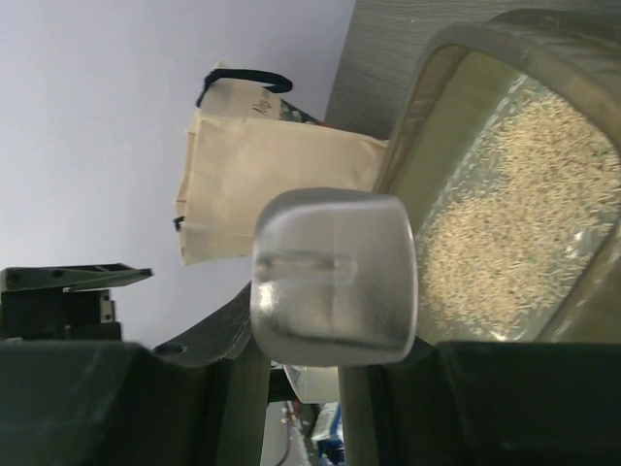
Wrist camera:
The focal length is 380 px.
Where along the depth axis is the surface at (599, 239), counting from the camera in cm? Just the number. 26.5
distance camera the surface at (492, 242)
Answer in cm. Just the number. 34.9
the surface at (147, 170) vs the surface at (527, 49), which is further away surface at (147, 170)
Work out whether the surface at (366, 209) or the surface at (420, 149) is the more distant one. surface at (420, 149)
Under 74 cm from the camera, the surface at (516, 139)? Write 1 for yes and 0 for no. 1
